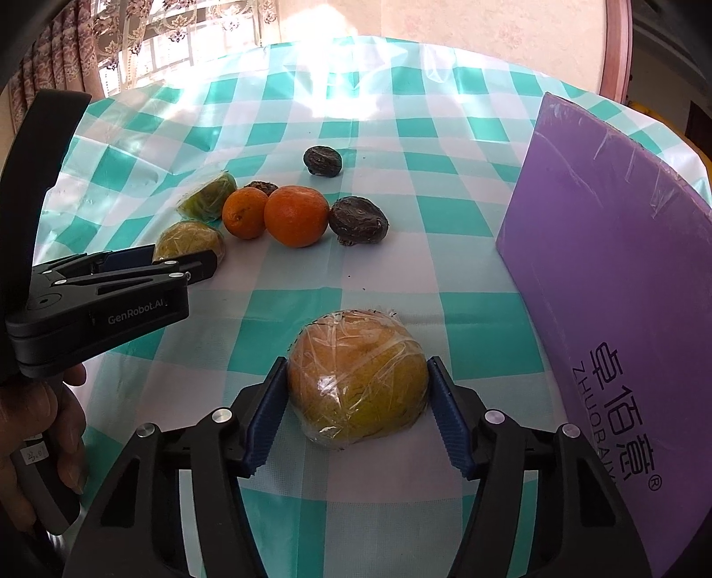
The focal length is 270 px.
- Estimate the distance between the camera and pixel column 358, row 452. [cm] Answer in JSON.
- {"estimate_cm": 10.3}
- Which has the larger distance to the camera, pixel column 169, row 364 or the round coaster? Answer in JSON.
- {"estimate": null}
- I need to know if pixel column 365, row 146 is closer than 70 centimetres to the camera. Answer in JSON.
- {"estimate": true}
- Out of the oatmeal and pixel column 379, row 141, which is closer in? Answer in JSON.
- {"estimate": null}
